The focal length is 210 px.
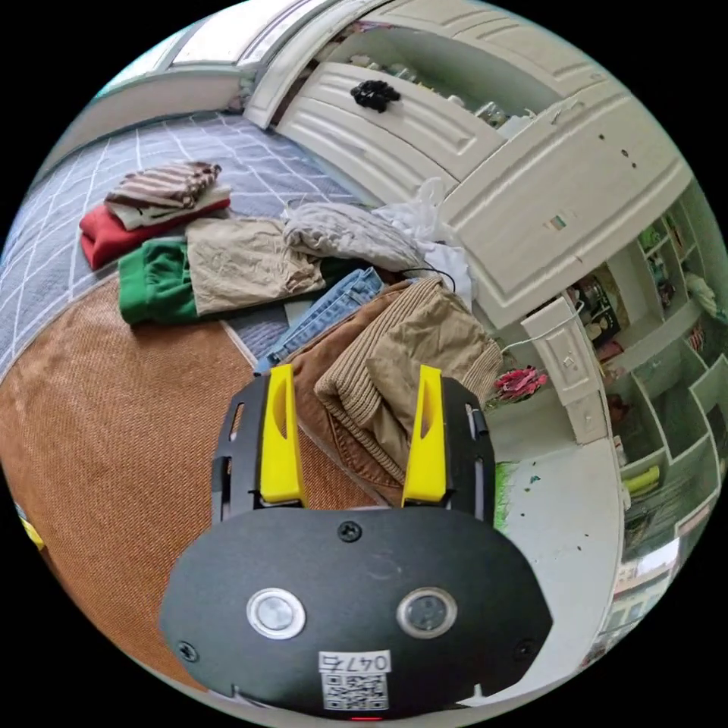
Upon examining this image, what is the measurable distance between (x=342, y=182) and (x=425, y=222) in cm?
53.5

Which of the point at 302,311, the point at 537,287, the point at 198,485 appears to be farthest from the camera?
the point at 537,287

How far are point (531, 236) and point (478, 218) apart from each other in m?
0.231

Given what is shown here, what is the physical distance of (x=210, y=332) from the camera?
0.304 metres

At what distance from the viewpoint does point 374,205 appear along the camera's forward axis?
0.821m

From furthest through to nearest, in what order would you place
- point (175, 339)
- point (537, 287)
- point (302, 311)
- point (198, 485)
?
point (537, 287) → point (302, 311) → point (175, 339) → point (198, 485)

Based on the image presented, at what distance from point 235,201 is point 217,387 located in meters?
0.597

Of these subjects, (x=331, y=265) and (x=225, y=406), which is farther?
(x=331, y=265)

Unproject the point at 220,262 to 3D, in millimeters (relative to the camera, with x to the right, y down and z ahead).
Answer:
(-269, -198, 311)

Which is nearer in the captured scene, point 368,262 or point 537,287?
point 368,262

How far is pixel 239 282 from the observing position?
1.079 ft

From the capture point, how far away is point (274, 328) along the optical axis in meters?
0.375

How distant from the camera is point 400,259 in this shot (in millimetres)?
526

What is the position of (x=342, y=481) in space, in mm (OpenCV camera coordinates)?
(-39, 191, 335)

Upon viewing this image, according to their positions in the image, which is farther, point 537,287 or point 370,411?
point 537,287

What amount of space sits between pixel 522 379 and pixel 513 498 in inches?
35.28

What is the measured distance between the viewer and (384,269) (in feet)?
1.758

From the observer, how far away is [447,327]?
15.44 inches

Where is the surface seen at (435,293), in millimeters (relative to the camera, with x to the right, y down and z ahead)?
(137, -147, 387)

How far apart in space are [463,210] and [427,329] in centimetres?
72.9

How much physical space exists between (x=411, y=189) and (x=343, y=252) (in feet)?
1.986

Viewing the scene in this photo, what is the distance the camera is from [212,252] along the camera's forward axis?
30.2 centimetres

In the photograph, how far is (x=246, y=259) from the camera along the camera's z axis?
1.150 feet
